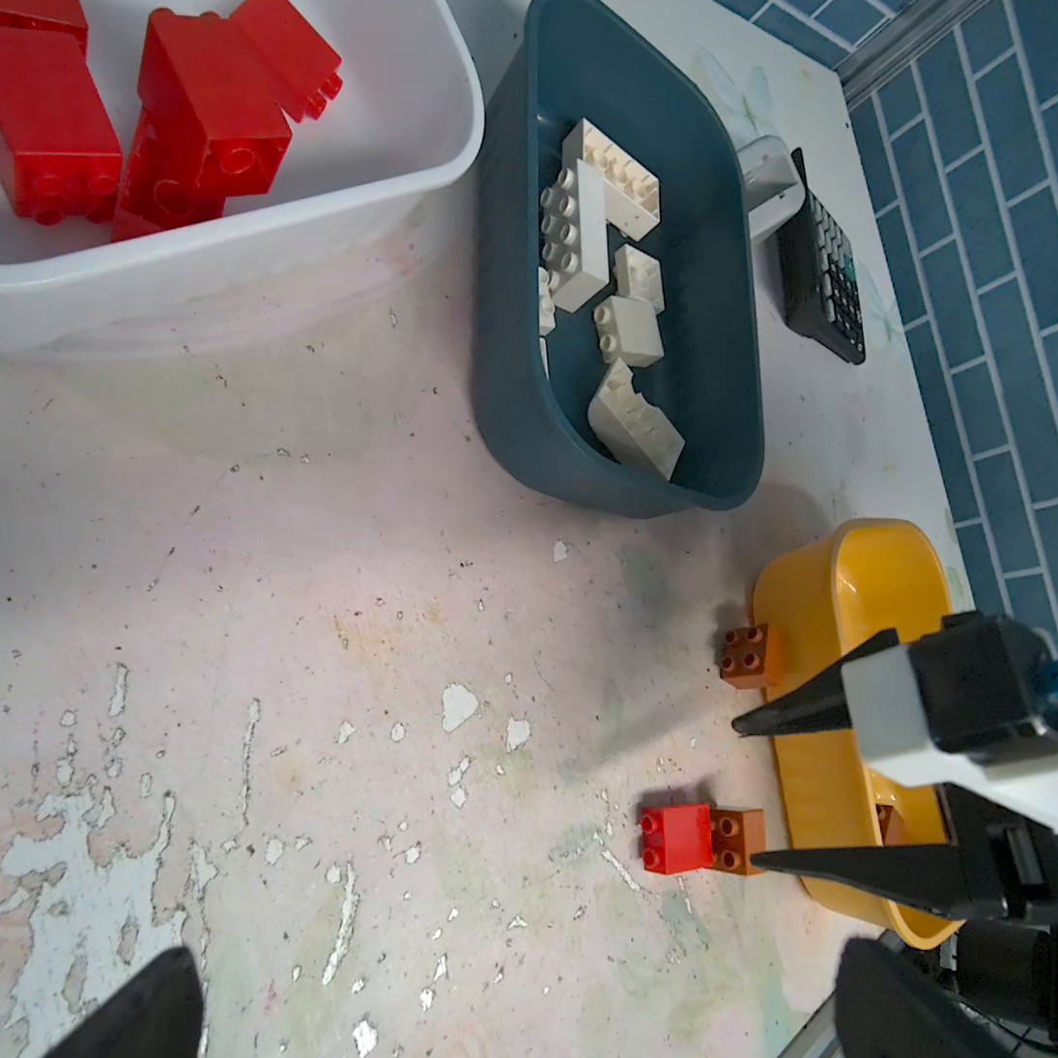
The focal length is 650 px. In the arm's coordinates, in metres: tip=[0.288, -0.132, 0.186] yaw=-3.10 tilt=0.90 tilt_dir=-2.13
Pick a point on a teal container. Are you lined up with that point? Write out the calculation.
Teal container: pixel (583, 69)
Going straight down, the gripper lands at: (220, 847)
Offset right in the picture: about 0.142 m
Offset up in the picture: about 0.382 m
Picture right, in the arm's axes = (cos(yaw), sin(yaw)) = (cos(-3.10), sin(-3.10)) = (-0.999, -0.042)
Picture up, in the arm's axes = (-sin(yaw), cos(yaw)) = (0.042, -0.999)
Move = offset right * picture right + offset up * picture up = 0.142 * (-0.999, -0.042) + 0.382 * (0.042, -0.999) = (-0.126, -0.388) m
Target = tip + move = (0.288, -0.132) + (-0.126, -0.388) = (0.162, -0.520) m
Distance to move = sqrt((-0.126)^2 + (-0.388)^2) = 0.408 m
Lined up (within 0.02 m)? 0.408 >= 0.02, so no
